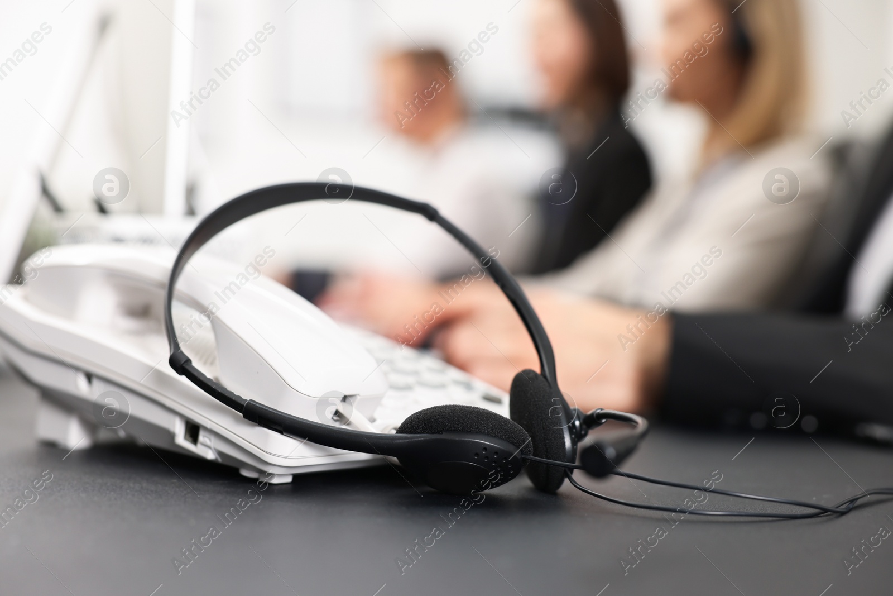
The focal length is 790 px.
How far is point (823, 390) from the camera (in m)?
0.515
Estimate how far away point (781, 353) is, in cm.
52.3
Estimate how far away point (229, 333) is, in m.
0.325
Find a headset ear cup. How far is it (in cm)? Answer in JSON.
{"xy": [543, 427], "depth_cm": 32.7}
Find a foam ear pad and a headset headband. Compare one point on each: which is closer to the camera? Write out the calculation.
Foam ear pad: at (466, 424), depth ≈ 31.1 cm
Headset headband: at (320, 193), depth ≈ 36.6 cm
Compare the depths: 31.1 < 36.6
Closer: foam ear pad
